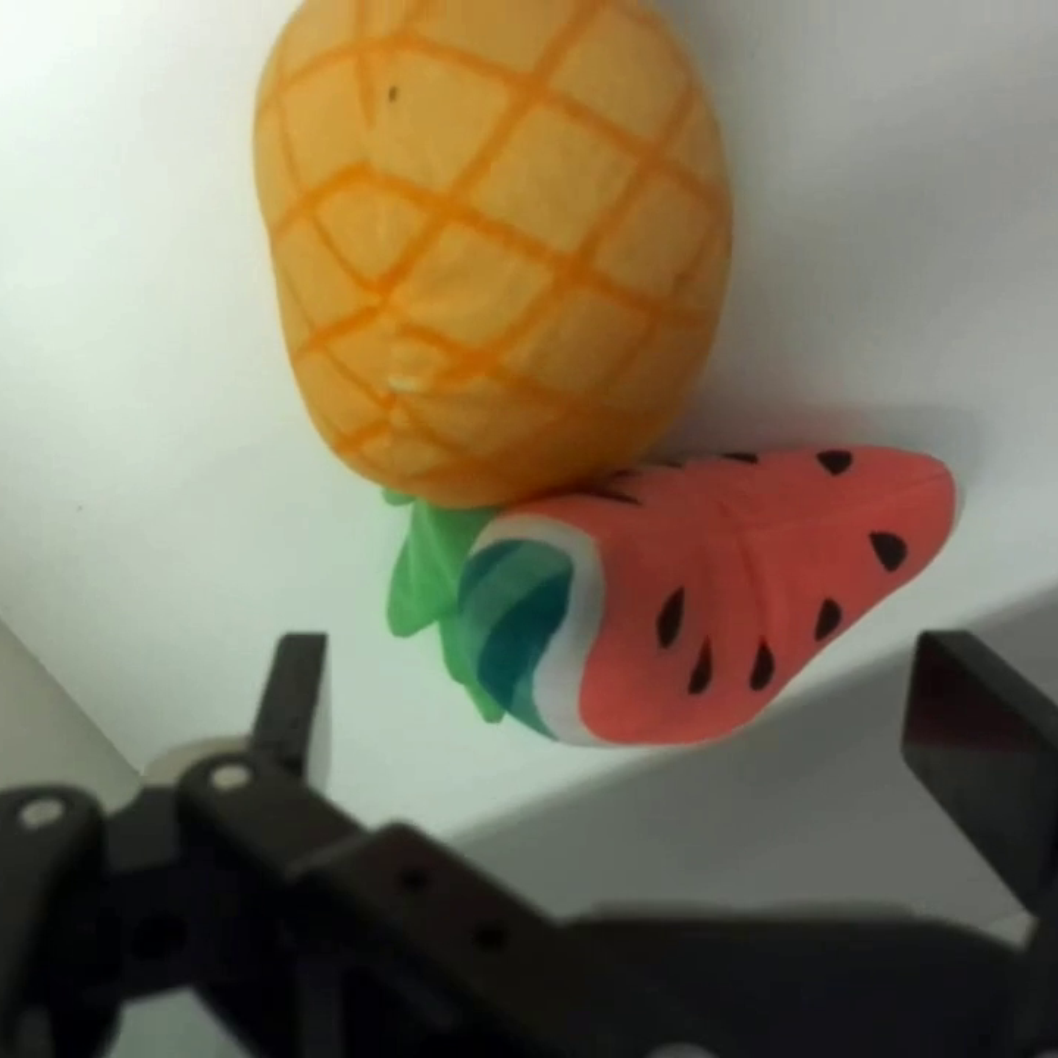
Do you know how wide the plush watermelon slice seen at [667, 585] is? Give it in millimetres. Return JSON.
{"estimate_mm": 53}
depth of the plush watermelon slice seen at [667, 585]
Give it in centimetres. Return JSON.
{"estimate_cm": 19.2}
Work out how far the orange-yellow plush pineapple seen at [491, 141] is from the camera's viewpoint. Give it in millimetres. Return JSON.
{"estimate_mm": 161}
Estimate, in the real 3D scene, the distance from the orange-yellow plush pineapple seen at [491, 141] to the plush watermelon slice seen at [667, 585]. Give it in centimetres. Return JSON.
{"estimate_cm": 8.2}
